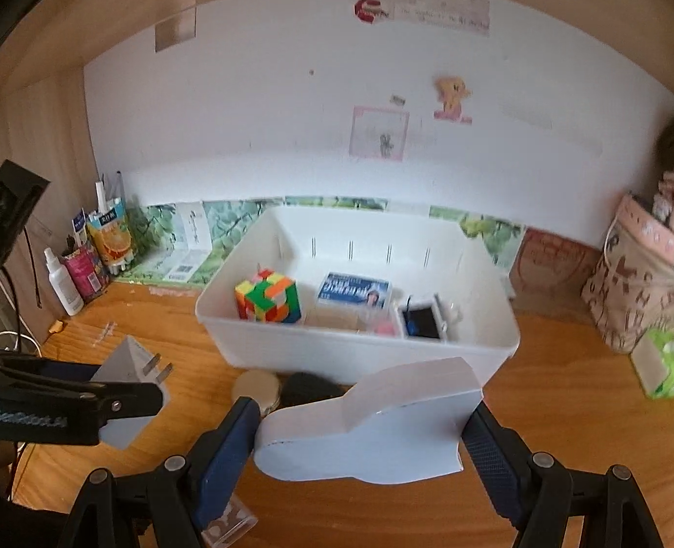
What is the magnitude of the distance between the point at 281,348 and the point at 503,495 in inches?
9.39

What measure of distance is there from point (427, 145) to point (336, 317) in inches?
10.15

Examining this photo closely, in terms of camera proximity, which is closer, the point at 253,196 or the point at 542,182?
the point at 542,182

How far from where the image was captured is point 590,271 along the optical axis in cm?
40.4

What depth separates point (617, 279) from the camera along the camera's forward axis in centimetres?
31.0

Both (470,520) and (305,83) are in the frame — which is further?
(305,83)

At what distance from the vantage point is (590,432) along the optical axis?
0.22 metres

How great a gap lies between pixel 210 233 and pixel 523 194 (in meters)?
0.52

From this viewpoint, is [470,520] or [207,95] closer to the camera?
[470,520]

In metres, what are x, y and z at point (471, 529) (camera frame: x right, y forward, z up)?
(0.113, 0.168, -0.215)

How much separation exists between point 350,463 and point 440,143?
390mm

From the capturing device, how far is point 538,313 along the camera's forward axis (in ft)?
1.27

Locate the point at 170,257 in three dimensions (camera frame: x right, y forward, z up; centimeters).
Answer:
(-32.1, 52.1, 4.2)

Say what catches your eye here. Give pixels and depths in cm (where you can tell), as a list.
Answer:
- patterned bag [644, 296]
- white bin [356, 359]: 26.8 cm
- bright puzzle cube [269, 302]: 32.5 cm
- small clear box [229, 523]
- white curved-edged case [370, 433]: 8.8 cm
- adapter [129, 364]: 14.4 cm

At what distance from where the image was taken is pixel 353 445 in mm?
89

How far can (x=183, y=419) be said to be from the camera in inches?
10.40

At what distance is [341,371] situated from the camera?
0.28 meters

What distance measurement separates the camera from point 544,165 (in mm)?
339
